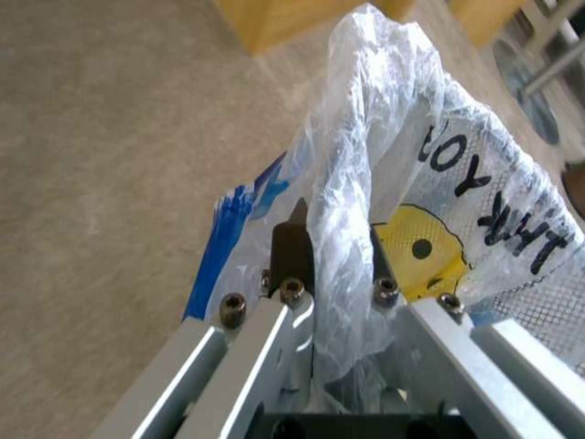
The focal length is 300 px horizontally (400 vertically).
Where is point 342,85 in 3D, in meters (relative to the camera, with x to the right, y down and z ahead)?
(0.020, -0.039, 0.117)

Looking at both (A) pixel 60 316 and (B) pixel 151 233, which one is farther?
(B) pixel 151 233

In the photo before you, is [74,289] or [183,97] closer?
[74,289]

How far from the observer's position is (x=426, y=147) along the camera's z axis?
0.630 feet

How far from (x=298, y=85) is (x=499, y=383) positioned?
69.8 centimetres

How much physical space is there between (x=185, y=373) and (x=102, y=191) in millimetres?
436

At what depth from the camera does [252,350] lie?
0.076 m

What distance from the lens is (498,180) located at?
20.0 cm

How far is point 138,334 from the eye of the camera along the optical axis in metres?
0.390

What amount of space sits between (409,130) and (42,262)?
431mm

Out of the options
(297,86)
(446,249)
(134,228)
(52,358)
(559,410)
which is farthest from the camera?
(297,86)

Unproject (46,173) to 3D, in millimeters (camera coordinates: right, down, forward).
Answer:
(-332, -45, 402)

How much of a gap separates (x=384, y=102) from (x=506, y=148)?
112 millimetres

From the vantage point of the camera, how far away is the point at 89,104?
0.459 metres

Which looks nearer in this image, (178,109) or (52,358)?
(52,358)

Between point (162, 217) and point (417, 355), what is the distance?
438mm

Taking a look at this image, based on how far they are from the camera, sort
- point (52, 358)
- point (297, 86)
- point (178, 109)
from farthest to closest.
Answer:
point (297, 86) > point (178, 109) > point (52, 358)

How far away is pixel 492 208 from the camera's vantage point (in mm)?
209

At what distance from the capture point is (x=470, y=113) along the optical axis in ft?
0.599

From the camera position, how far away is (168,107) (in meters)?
0.521

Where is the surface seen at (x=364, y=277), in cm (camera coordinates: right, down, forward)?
(2.3, 1.4, 9.4)

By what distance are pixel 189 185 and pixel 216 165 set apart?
57mm

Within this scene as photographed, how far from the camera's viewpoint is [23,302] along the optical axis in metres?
0.347
